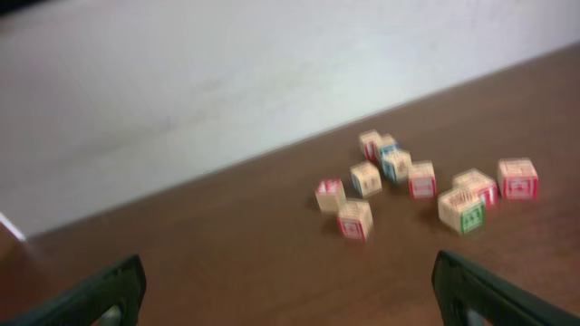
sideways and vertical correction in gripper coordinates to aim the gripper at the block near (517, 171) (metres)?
0.248 m to the right, then 0.076 m down
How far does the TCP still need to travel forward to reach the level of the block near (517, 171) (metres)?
0.213 m
